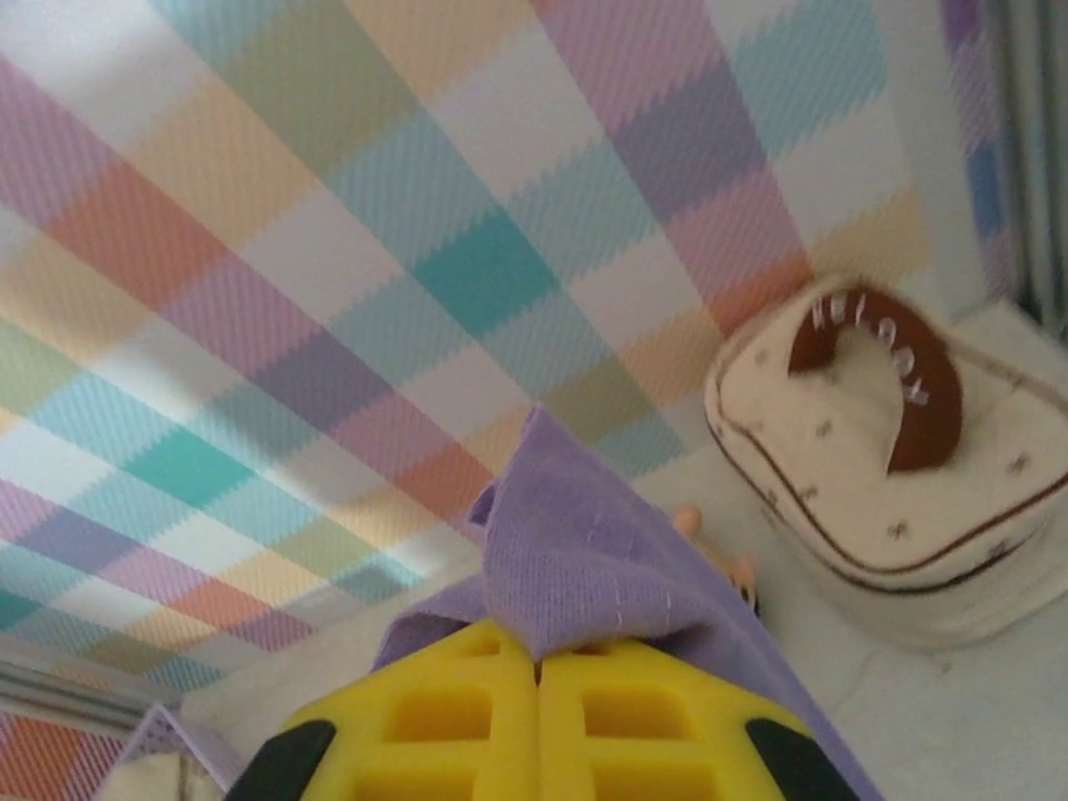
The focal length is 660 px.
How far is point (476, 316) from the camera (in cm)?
53.5
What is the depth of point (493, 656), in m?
0.077
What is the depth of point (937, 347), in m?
0.387
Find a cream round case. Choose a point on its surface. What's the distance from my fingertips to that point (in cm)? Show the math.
Where the fingertips would meet: at (536, 650), depth ~ 9.3 cm
Cream round case: at (826, 491), depth ~ 43.4 cm
Ahead = object depth - fingertip depth = 43.4 - 9.3 = 34.1 cm
Right of the fingertips ~ 19.8 cm
Down from the fingertips ~ 2.4 cm
Straight-line distance = sqrt(ahead**2 + right**2 + down**2) = sqrt(34.1**2 + 19.8**2 + 2.4**2) = 39.5 cm
